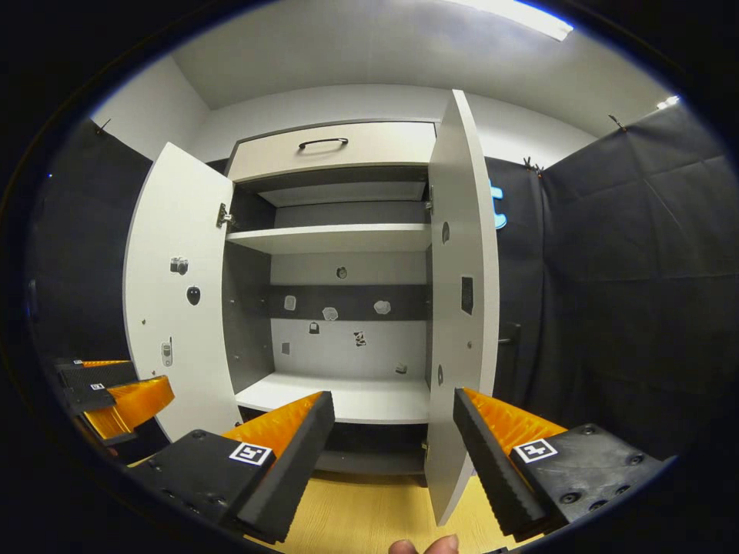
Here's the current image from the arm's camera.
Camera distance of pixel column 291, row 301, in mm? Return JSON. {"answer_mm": 725}
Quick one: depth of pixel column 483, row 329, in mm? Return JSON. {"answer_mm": 187}
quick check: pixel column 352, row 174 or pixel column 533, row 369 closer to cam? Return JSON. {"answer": "pixel column 352, row 174"}
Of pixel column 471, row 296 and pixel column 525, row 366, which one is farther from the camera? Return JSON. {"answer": "pixel column 525, row 366"}
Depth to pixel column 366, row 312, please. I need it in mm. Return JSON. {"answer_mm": 708}
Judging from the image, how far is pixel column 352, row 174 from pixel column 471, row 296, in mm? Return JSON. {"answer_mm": 433}
